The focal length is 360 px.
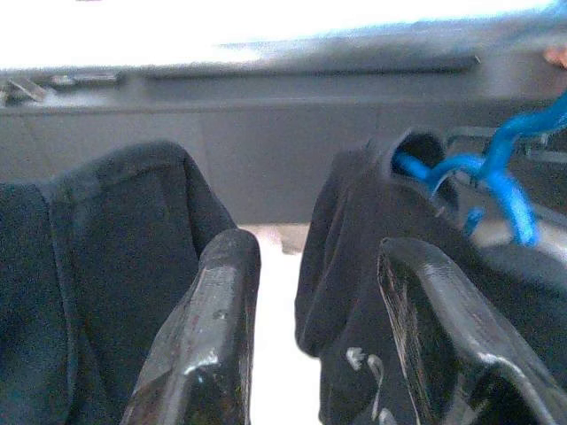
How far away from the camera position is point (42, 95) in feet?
2.48

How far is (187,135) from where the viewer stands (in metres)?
0.78

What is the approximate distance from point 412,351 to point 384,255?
24mm

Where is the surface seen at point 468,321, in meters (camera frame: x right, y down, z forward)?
(0.031, 0.019, 0.062)

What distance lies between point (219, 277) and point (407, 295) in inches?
1.62

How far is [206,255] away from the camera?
0.08 m

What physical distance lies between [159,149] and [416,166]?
17.0 centimetres

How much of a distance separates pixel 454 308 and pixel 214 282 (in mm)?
45

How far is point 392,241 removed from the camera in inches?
3.59

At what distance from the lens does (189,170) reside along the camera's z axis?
0.28 metres

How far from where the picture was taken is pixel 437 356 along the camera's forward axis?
0.07 meters

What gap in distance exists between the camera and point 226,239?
0.09 m

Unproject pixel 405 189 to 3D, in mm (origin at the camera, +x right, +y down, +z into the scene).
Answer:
(56, -10, 172)

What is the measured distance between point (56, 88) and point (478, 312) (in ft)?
2.98

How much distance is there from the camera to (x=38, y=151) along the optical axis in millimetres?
823

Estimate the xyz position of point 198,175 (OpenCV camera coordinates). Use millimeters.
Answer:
(-70, -28, 282)

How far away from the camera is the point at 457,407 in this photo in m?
0.06
